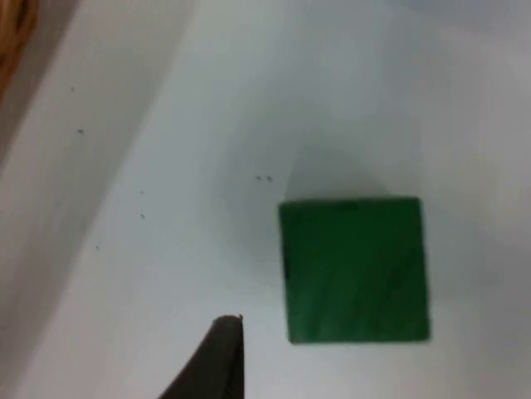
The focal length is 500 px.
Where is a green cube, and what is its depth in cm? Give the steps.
Pixel: (355, 270)
Opposite edges: (350, 198), (358, 341)
Size in pixels = sqrt((358 - 350)^2 + (341 - 198)^2) = 143 px
True size ≈ 5.0 cm
Distance from the camera = focal length * true size / size in pixels = 500 * 5.0 / 143 = 17.5 cm
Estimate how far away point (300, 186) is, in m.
0.224
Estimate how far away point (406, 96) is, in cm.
21.9
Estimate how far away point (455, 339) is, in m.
0.220
